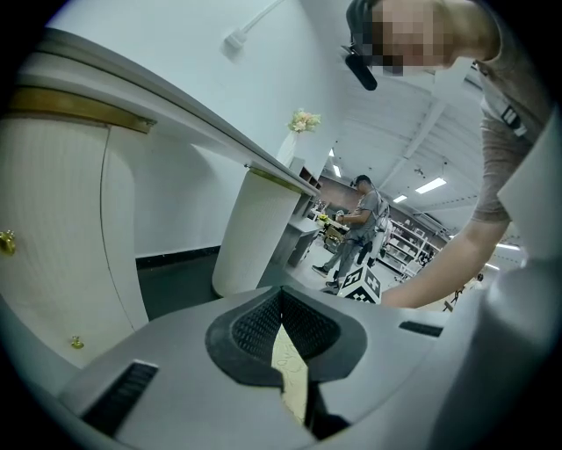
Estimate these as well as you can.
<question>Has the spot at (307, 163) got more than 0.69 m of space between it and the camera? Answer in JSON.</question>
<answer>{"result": true}</answer>
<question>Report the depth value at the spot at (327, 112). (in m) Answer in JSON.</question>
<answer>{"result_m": 1.335}</answer>
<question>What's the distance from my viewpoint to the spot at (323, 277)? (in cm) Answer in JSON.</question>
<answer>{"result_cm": 215.6}</answer>
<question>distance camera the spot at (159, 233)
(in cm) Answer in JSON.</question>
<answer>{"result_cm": 58.5}</answer>
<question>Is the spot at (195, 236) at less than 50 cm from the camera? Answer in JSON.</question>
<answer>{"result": false}</answer>
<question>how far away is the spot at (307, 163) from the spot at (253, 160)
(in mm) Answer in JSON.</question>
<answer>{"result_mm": 1510}</answer>
